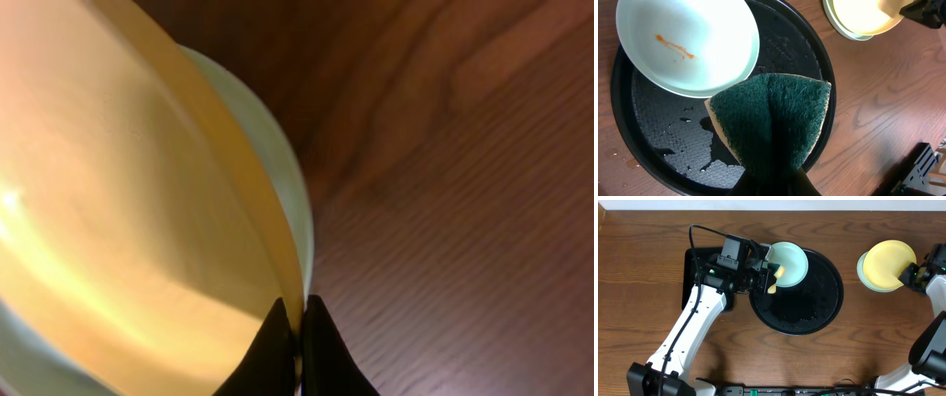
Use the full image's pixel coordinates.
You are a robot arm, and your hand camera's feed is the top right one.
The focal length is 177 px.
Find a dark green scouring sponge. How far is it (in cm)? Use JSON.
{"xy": [772, 117], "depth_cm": 8.2}
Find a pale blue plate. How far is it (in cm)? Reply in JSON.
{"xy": [687, 46], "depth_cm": 25.5}
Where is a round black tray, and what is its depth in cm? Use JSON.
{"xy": [652, 136], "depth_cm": 23.7}
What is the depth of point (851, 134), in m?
0.40
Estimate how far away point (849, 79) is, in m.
0.42
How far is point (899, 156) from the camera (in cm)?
46.8
